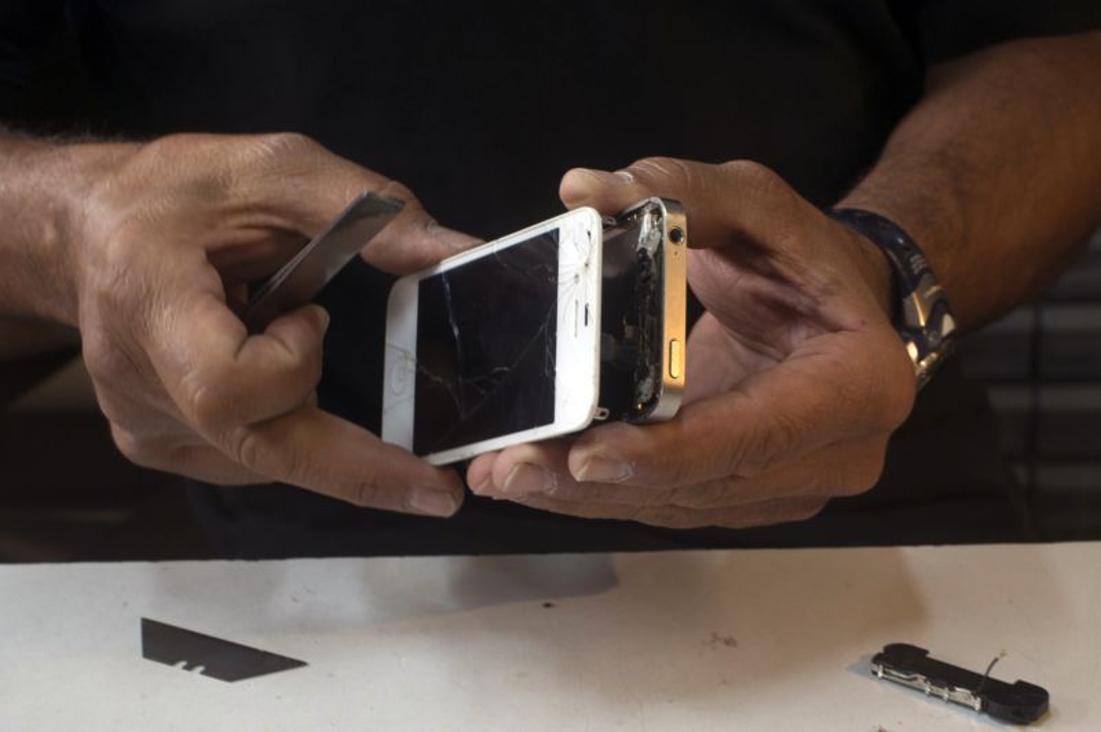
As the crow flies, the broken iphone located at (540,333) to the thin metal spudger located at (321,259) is 6.3 cm.
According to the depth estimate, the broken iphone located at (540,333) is 50.4 cm from the camera.
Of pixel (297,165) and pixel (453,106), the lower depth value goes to pixel (297,165).
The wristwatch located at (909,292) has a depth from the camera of 58.9 cm.
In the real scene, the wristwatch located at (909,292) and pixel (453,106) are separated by 16.3 cm, point to point.
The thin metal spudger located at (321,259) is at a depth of 51.3 cm.
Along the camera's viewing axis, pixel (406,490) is 54.2 cm out.
